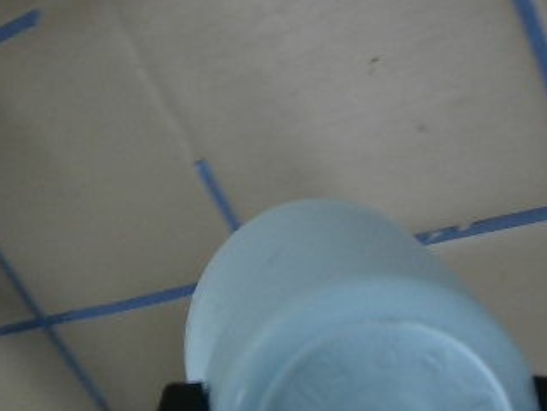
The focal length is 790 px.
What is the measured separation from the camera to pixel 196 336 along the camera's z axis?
7.28 inches

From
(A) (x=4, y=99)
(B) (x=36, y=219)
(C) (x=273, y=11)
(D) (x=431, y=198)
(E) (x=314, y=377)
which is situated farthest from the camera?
(B) (x=36, y=219)

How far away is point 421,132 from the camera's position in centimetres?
48.5

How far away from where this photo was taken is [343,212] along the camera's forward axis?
0.19 m

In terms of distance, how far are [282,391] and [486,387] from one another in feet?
0.12

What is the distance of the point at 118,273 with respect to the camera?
2.165 feet

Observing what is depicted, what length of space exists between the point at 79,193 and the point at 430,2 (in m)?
0.32

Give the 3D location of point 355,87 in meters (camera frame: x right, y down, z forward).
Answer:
(0.050, -0.073, 0.484)

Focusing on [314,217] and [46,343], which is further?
[46,343]

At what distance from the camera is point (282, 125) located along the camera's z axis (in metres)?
0.52

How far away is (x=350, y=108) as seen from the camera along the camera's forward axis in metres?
0.49

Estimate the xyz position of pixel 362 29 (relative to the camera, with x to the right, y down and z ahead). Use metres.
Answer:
(0.052, -0.104, 0.460)

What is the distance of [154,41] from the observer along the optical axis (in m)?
0.52

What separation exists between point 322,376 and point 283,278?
0.02 metres

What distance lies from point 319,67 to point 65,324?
37.4 cm

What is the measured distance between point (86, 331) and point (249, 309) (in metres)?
0.59

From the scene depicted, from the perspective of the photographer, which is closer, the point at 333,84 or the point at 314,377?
the point at 314,377

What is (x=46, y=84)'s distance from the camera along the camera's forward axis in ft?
1.88

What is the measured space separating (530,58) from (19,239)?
448 millimetres

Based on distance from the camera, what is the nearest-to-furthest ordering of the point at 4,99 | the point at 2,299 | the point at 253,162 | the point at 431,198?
the point at 431,198
the point at 253,162
the point at 4,99
the point at 2,299

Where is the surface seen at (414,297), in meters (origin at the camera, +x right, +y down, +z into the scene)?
(0.026, 0.017, 0.145)

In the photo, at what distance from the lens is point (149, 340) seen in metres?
0.70

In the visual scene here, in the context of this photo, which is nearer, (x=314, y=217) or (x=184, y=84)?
(x=314, y=217)
